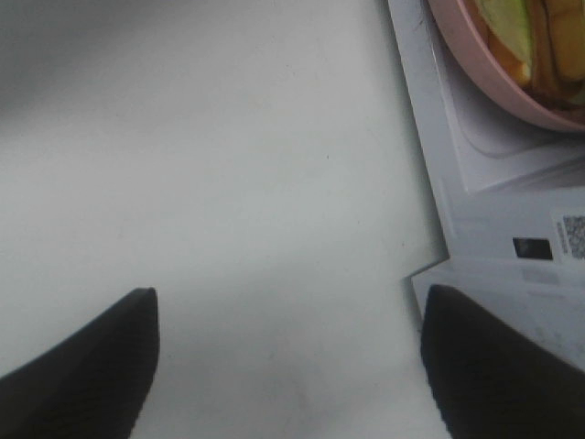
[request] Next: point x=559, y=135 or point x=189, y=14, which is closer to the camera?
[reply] point x=189, y=14
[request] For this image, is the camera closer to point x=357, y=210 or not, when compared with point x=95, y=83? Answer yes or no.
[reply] no
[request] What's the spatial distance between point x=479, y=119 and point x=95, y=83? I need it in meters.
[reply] 0.223 metres
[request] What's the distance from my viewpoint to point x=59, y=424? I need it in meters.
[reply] 0.071 metres
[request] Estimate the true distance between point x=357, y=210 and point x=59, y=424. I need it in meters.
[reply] 0.248 metres
